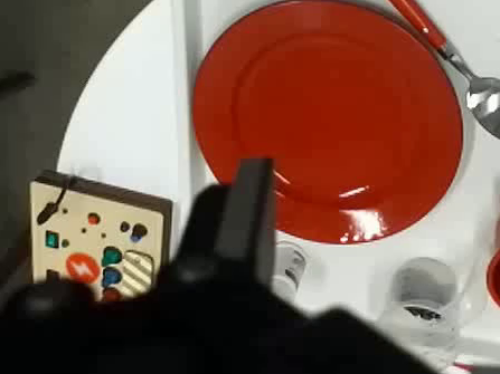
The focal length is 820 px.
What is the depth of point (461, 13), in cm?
71.0
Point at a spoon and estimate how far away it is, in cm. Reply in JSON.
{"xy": [496, 111], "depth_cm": 73.3}
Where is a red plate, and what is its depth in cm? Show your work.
Position in the image: (326, 97)
Opposite edges: (225, 31), (433, 205)
Size in pixels = √((433 − 225)² + (205 − 31)²) = 271 px
Physical size ≈ 25.3 cm
Depth = focal length × physical size / size in pixels = 820 × 25.3 / 271 = 76.6 cm
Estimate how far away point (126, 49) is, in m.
0.787
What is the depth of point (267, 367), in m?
0.093
